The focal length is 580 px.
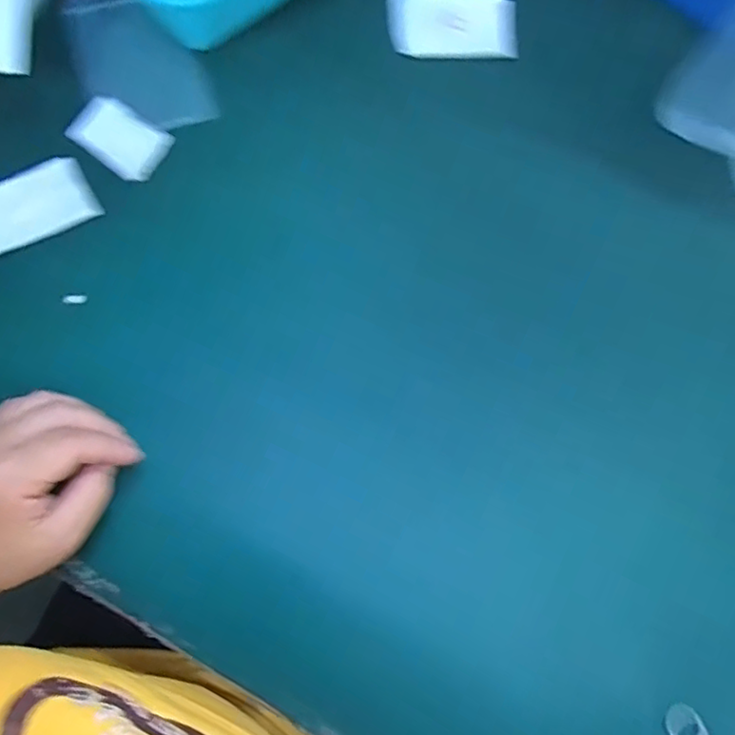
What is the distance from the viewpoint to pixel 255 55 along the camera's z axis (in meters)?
0.42

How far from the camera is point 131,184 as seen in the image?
1.277 feet

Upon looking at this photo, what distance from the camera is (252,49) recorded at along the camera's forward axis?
0.42m

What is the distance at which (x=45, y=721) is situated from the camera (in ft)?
0.67

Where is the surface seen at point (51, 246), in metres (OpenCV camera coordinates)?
(-0.211, -0.080, 0.371)

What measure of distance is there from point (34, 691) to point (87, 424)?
0.444ft

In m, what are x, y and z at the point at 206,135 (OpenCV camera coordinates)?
(-0.115, -0.164, 0.407)

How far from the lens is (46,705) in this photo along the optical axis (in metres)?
0.21

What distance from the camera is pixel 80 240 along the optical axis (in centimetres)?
37.8

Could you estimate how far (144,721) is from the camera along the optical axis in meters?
0.23

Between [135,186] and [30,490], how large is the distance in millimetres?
219

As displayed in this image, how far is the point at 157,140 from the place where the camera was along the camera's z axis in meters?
0.39

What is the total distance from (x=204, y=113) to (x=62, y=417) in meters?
0.23

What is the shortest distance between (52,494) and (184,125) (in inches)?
10.17

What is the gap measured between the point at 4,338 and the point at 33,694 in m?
0.26

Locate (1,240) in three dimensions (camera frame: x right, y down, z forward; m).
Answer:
(-0.240, -0.083, 0.361)

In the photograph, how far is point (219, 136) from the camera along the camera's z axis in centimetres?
41.3

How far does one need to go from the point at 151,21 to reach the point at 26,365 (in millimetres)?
256
